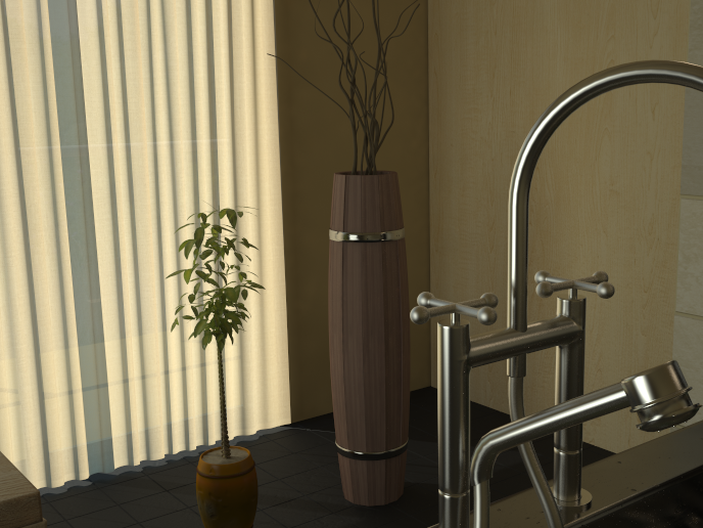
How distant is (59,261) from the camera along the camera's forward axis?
2776 millimetres

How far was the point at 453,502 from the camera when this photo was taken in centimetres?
85

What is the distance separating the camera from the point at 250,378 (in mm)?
3200

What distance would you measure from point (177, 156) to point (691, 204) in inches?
62.2

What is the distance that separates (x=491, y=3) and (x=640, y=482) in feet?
8.24

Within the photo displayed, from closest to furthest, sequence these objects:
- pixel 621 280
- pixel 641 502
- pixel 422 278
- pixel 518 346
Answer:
1. pixel 518 346
2. pixel 641 502
3. pixel 621 280
4. pixel 422 278

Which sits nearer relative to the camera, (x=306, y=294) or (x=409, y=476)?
(x=409, y=476)

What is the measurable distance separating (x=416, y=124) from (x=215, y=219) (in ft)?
3.11

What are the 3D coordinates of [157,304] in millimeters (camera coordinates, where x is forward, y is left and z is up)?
(2993, 629, -132)

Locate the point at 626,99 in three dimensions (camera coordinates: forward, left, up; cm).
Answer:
(279, -86, 51)

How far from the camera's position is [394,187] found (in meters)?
2.55

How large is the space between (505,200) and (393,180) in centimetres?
86

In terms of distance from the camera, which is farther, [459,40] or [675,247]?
[459,40]

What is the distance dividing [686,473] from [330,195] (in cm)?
243

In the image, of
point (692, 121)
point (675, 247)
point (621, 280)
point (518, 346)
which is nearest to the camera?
point (518, 346)

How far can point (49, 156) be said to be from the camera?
2.72 metres

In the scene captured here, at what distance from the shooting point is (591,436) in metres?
3.07

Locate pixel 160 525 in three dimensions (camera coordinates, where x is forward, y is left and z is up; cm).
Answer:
(260, 54, -74)

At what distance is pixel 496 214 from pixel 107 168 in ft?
4.50

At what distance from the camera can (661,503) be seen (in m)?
0.99

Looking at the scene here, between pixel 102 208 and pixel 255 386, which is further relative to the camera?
pixel 255 386

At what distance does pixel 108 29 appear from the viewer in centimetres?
277

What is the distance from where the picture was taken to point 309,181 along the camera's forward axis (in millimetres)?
3295
